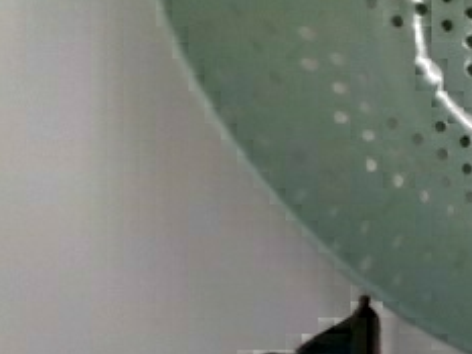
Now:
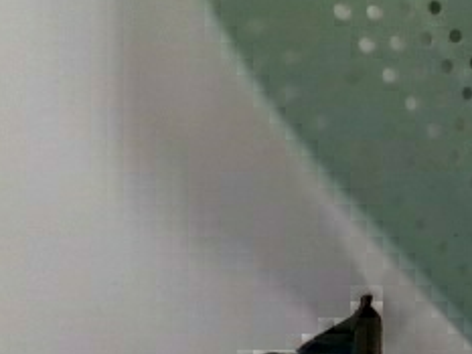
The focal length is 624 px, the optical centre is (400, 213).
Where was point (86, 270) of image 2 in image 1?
out of view
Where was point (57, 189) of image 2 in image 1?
out of view
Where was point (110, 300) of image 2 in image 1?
out of view
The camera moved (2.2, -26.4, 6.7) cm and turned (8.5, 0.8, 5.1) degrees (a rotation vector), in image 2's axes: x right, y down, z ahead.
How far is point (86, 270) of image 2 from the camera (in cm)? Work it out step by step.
Match in image 1: out of view, so can't triangulate
Estimated depth ≈ 15.4 cm
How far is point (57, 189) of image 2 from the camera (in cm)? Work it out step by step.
Match in image 1: out of view, so can't triangulate
Estimated depth ≈ 15.2 cm
